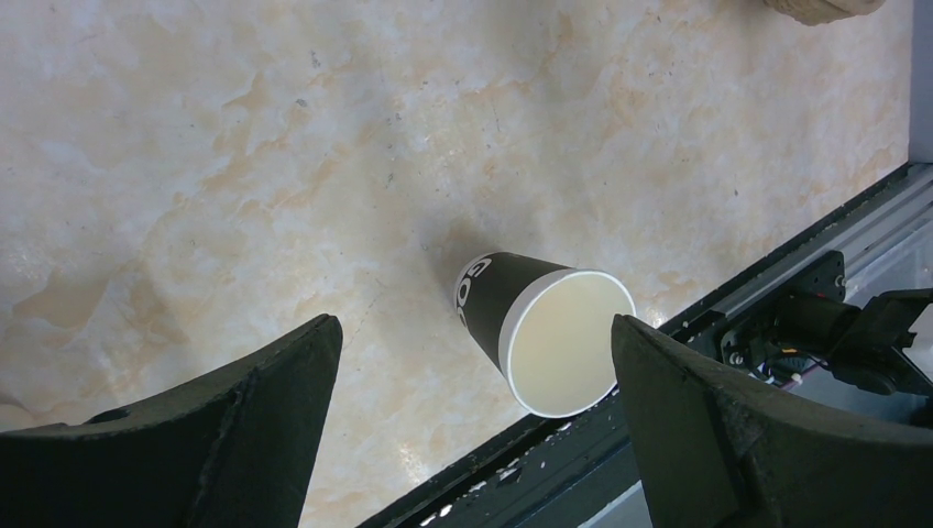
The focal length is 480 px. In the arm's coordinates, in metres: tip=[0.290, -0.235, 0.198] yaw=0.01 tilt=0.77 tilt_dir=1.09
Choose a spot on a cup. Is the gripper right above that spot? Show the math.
Cup: pixel (539, 307)
Where the gripper would land: (359, 241)
Error right in the image: about 0.073 m
Error up in the image: about -0.025 m
Image right, in the arm's axes = (cos(yaw), sin(yaw)) = (cos(0.01), sin(0.01)) = (1.000, 0.010)
Image up, in the arm's axes = (-sin(yaw), cos(yaw)) = (-0.010, 1.000)
Move = error right * image right + error up * image up = 0.073 * (1.000, 0.010) + (-0.025) * (-0.010, 1.000) = (0.073, -0.024) m
New position = tip + move = (0.290, -0.235) + (0.073, -0.024) = (0.363, -0.259) m
Length of the move = sqrt(0.073^2 + (-0.024)^2) = 0.077 m
Lined up (within 0.02 m)? 0.077 >= 0.02, so no
